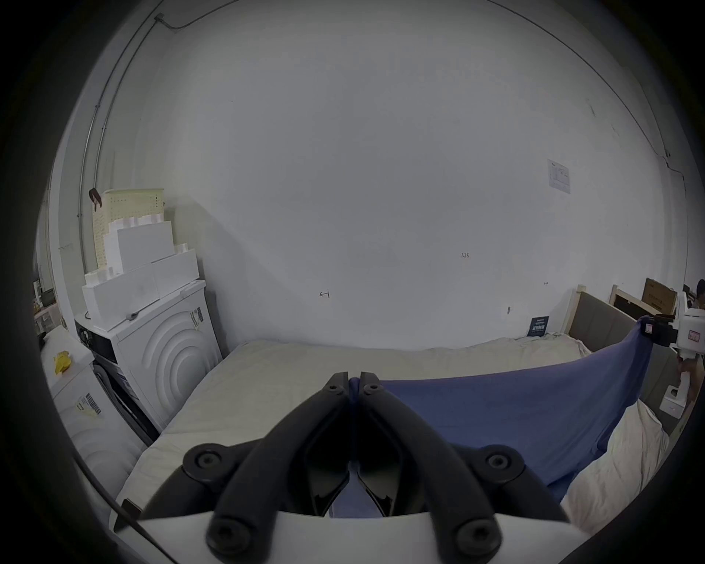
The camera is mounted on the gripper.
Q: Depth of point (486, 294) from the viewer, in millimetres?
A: 918 mm
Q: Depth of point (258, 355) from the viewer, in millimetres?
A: 868 mm
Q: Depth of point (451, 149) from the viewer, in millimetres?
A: 737 mm
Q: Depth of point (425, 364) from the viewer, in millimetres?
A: 847 mm
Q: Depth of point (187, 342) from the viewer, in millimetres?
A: 708 mm
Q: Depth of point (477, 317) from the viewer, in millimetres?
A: 953 mm
